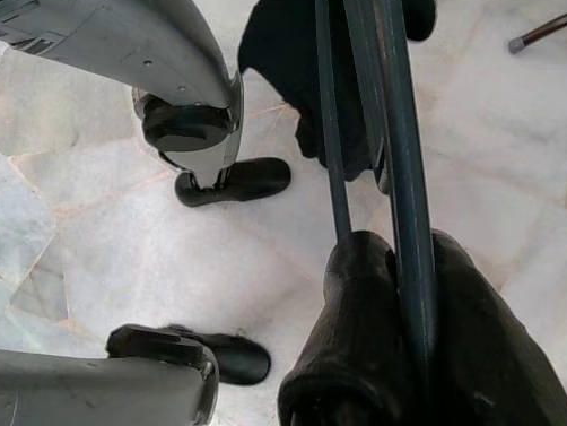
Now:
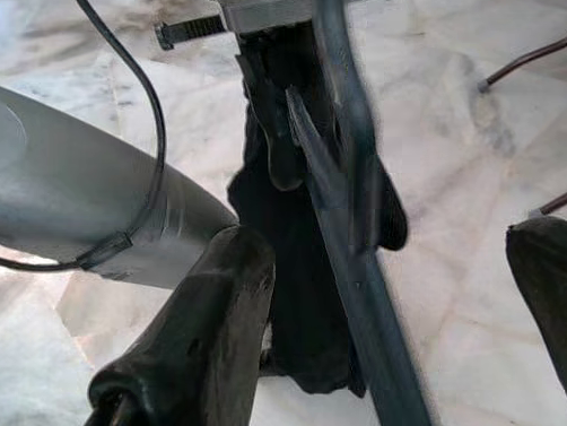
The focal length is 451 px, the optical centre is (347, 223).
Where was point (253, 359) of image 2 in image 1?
on the gripper
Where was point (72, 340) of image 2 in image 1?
[6, 160]
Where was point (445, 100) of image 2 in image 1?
out of view
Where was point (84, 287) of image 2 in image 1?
[9, 101]
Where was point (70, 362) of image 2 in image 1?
[8, 182]
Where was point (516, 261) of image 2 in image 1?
on the gripper
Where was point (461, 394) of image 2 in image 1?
hidden
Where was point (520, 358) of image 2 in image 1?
[480, 191]
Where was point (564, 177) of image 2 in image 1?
[552, 4]
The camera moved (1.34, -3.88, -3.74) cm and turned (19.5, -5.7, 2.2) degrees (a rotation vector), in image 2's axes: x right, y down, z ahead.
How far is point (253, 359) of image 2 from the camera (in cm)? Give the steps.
Match in image 1: it moves with the camera, so can't triangulate
Estimated depth ≈ 8.4 cm
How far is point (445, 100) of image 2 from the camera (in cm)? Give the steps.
Match in image 1: out of view, so can't triangulate
Estimated depth ≈ 112.9 cm
